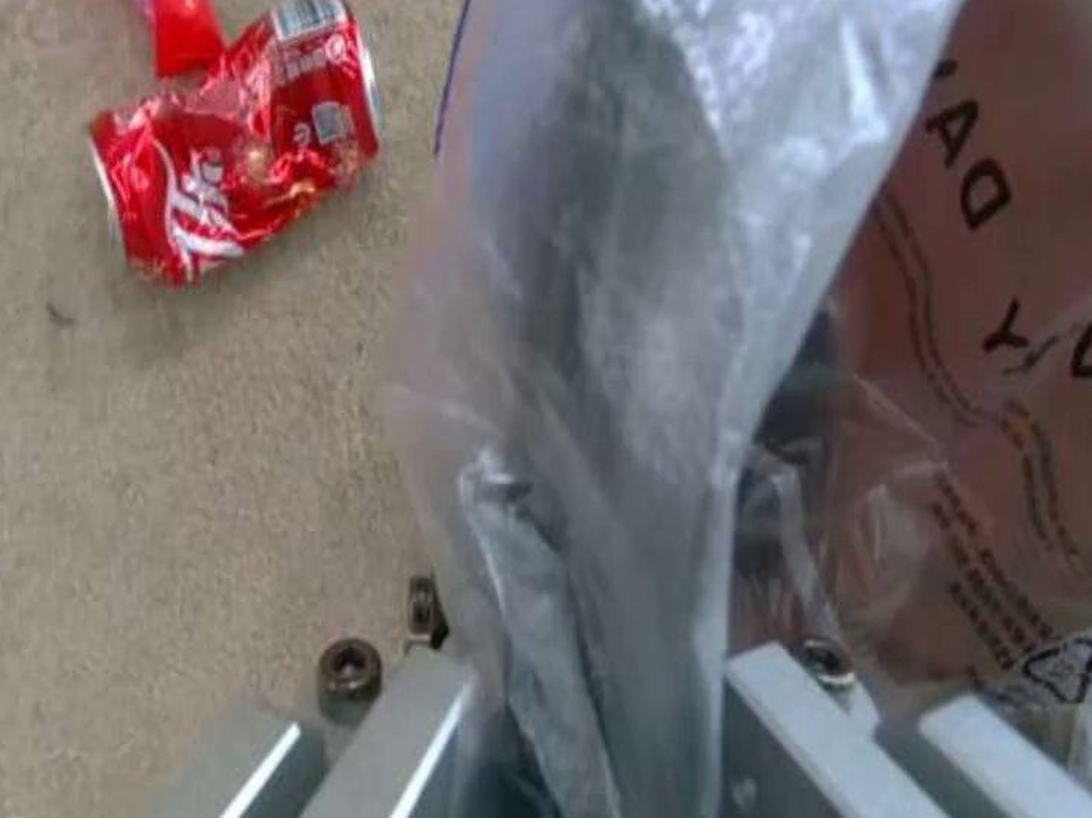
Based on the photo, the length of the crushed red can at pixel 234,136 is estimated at 0.13 m.
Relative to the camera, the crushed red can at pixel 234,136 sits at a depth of 0.33 m.
